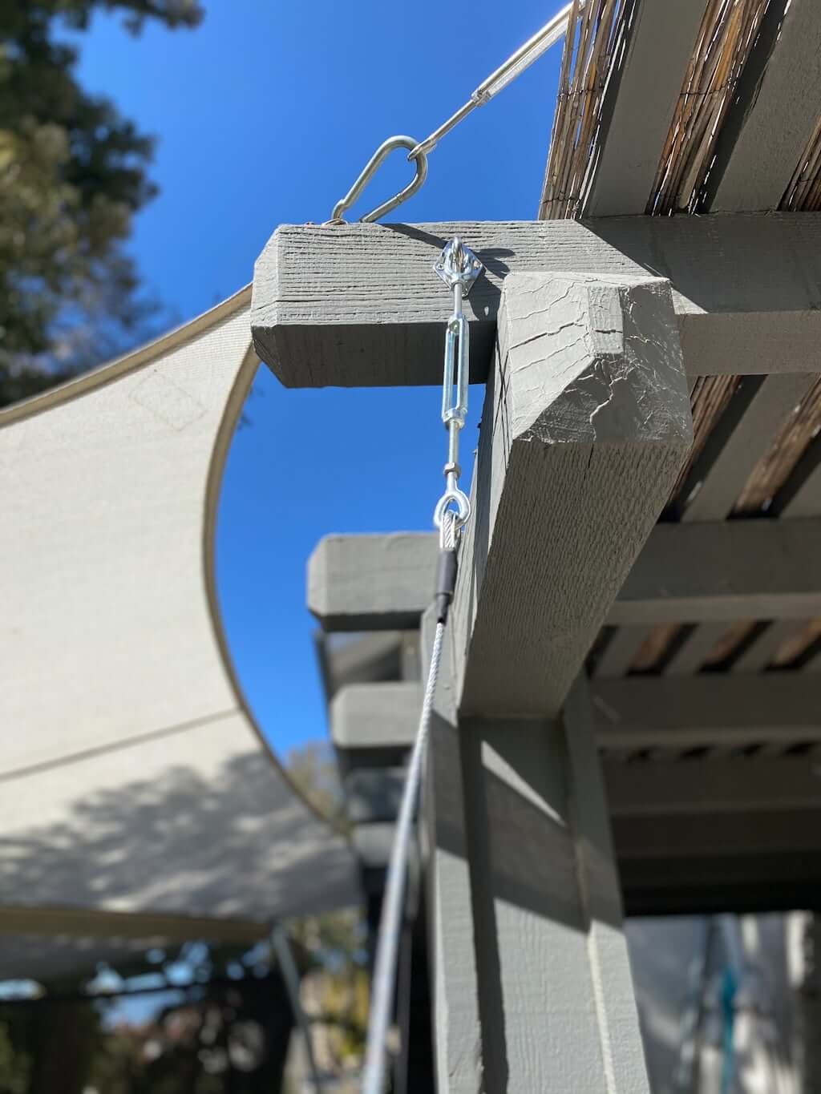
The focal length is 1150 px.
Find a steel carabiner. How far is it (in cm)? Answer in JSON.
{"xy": [369, 174], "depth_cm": 86.1}
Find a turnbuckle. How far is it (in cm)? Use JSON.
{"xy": [455, 381], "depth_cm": 84.0}
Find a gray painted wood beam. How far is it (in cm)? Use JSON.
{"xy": [564, 480], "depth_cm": 76.8}
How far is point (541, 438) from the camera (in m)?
0.738
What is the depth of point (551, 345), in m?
0.765
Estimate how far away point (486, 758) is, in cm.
118.6
